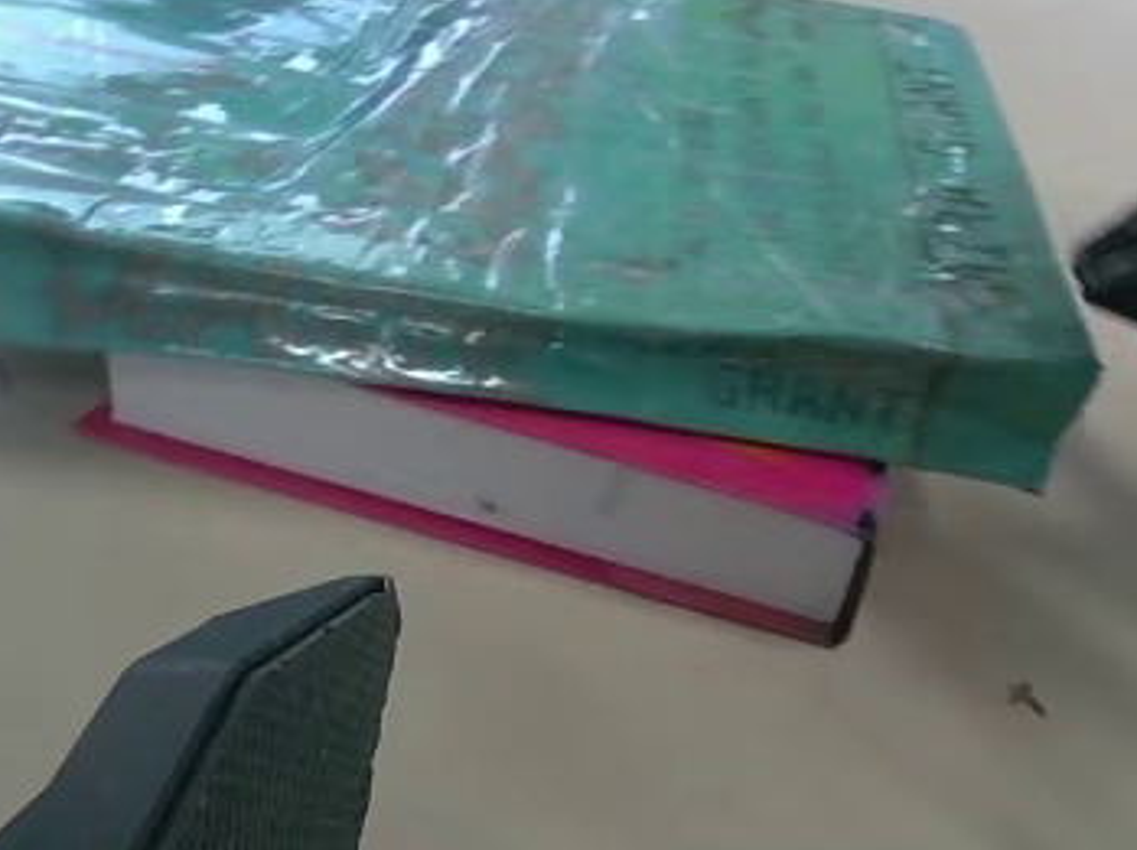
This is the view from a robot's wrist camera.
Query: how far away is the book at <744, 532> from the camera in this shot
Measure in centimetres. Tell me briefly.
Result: About 22.0 centimeters.
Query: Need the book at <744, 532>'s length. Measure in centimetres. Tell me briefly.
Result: Roughly 13.6 centimeters at its longest.
